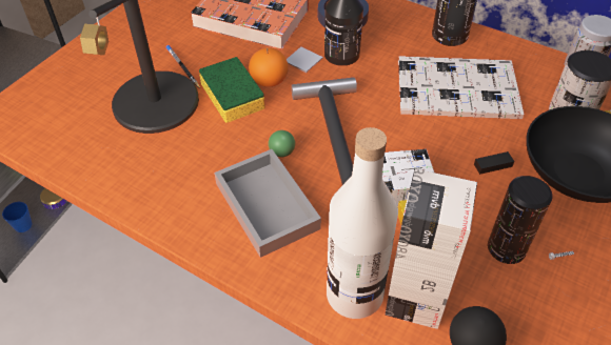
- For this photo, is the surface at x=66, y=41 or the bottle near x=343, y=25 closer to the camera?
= bottle near x=343, y=25
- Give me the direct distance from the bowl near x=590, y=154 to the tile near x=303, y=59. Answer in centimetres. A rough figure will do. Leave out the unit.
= 51
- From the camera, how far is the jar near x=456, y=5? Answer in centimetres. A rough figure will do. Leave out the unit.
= 110
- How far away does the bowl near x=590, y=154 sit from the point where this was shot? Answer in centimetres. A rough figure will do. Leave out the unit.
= 99
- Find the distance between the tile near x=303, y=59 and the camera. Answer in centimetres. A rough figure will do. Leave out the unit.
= 114
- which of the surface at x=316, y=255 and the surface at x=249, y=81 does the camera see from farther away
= surface at x=249, y=81
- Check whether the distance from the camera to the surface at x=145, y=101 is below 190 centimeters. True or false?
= true
